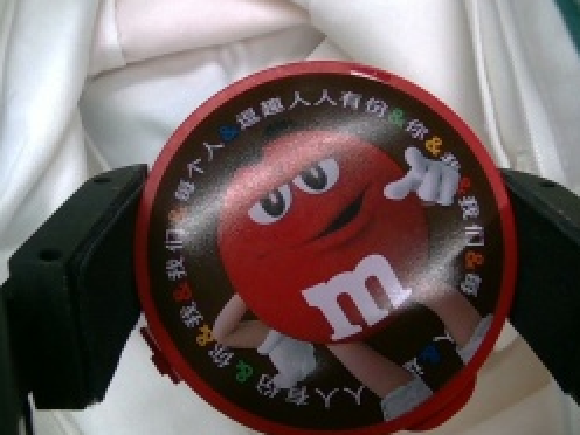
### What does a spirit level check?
It checks whether a surface is level or upright.

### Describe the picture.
Two black gripper fingers are on either side of a round red M&M's container with a red cartoon candy character and Chinese text on its lid, in front of white fabric.

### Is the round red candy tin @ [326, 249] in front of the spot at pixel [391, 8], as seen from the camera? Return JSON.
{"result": true}

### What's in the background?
The background is mostly loose, wrinkled white fabric.

